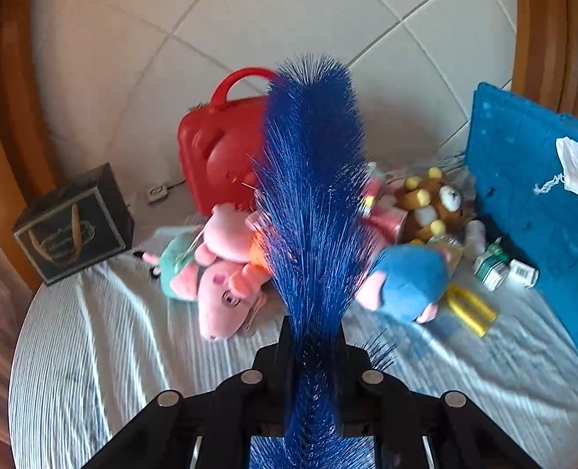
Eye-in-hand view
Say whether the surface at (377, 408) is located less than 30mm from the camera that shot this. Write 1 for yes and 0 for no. 0
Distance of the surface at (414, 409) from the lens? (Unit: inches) 2.1
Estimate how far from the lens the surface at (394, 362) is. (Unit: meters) 0.292
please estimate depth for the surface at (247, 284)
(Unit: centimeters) 35.9
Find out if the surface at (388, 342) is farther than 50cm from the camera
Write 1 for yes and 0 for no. 0
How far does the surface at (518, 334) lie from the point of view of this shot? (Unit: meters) 0.280
